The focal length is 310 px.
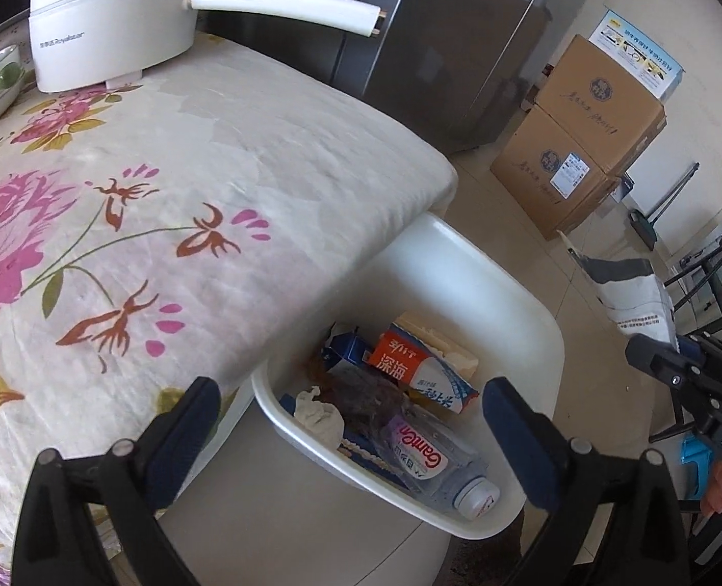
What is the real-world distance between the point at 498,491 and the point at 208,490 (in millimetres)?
341

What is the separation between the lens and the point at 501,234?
2.563ft

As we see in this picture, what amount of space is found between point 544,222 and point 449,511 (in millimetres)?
940

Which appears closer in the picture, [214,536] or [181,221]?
[181,221]

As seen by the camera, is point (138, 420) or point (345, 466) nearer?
point (138, 420)

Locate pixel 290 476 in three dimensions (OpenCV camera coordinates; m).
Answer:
(-0.091, 0.243, 0.357)

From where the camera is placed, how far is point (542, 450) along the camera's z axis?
6.6 centimetres

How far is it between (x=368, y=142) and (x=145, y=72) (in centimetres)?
27.1

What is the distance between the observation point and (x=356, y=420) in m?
0.304

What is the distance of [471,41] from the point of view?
416 mm

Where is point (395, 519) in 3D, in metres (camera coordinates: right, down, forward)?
(0.053, 0.330, 0.368)

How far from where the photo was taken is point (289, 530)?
317 mm

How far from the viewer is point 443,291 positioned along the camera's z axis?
327mm

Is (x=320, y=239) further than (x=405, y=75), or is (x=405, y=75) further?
(x=405, y=75)

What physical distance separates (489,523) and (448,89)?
26.49 inches

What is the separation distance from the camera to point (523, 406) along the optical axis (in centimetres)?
8.5

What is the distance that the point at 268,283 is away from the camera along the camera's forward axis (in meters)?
0.141

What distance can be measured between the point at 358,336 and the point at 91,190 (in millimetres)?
327

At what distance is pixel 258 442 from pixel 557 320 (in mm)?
736

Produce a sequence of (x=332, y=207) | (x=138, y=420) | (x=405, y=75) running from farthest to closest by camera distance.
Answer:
(x=405, y=75) → (x=332, y=207) → (x=138, y=420)

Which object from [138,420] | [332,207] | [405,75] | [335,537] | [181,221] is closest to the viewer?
[138,420]

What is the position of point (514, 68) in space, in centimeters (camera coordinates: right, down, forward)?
(42.1, -60.3, 60.7)

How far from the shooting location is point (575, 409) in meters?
0.580
